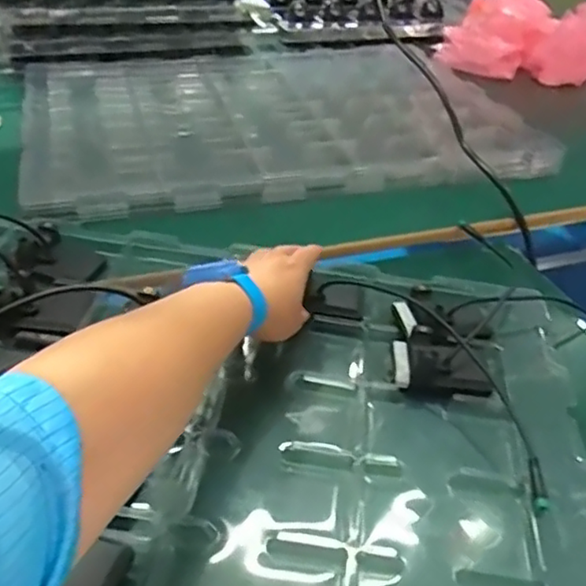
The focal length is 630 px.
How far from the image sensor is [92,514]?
0.277m

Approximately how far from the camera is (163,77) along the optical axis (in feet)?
3.008

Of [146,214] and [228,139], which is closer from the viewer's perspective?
[146,214]

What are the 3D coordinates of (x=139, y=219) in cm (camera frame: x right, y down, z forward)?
(-16.0, -7.7, 65.5)

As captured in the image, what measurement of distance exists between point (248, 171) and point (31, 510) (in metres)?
0.542

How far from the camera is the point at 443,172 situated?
75.4 cm

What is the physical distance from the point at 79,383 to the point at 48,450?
39 mm

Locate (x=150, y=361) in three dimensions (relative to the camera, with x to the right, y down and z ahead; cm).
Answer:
(-7.0, 3.4, 30.7)

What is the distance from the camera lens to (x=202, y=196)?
0.674 metres

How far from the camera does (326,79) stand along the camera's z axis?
950 millimetres

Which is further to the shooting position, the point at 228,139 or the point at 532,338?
the point at 228,139

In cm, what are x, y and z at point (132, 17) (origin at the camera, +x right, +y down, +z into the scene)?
(-24.9, -42.8, 97.2)

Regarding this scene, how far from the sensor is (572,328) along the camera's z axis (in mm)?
583

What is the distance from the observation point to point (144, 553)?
0.382 metres

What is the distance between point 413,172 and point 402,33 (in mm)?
504

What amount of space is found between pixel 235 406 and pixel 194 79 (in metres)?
0.610

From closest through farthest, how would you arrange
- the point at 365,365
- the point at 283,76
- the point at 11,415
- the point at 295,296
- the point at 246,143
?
1. the point at 11,415
2. the point at 295,296
3. the point at 365,365
4. the point at 246,143
5. the point at 283,76

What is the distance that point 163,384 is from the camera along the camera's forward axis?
31.3cm

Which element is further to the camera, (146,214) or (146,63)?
(146,63)

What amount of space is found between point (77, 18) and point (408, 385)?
0.791 m

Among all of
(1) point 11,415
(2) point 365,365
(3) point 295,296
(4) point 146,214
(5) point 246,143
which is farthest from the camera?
(5) point 246,143

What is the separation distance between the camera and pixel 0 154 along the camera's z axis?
830 mm

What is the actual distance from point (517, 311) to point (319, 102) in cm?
43.9
